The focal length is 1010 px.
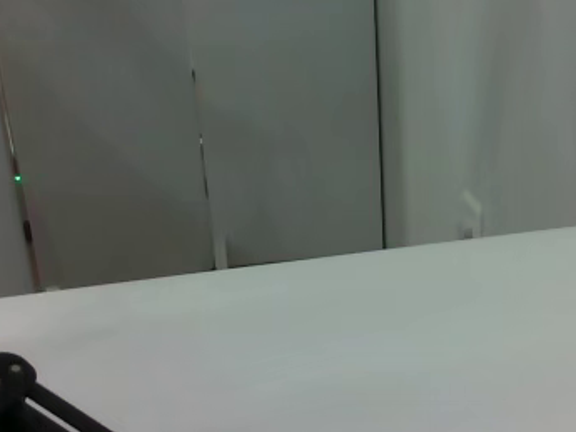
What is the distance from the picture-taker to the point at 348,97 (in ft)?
6.208

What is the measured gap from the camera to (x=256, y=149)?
1955mm

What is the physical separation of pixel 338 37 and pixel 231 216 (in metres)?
0.429

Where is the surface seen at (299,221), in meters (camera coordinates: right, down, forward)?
(0.023, 0.010, 2.028)

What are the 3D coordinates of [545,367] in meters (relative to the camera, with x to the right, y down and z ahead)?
(0.146, 0.086, 0.568)

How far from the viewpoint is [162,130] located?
1947 mm

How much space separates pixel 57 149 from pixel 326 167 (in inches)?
20.34

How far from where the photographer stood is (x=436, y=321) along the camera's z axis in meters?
0.622

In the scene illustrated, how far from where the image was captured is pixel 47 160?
6.535 feet

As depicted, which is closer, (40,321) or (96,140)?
(40,321)

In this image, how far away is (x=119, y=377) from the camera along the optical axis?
57.7 cm

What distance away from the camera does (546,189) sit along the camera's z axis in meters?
1.040

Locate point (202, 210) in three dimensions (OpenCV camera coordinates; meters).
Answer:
(-0.169, -0.010, 2.025)

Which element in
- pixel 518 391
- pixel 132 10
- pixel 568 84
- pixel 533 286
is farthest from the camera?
pixel 132 10

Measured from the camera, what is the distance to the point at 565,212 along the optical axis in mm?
1001

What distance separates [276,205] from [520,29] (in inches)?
39.87

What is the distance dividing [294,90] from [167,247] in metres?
0.432

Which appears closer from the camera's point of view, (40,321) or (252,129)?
(40,321)

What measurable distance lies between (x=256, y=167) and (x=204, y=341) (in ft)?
4.505

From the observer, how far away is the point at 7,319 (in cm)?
64.6

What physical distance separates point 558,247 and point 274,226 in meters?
1.343

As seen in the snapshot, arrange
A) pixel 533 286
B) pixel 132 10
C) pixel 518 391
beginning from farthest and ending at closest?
1. pixel 132 10
2. pixel 533 286
3. pixel 518 391
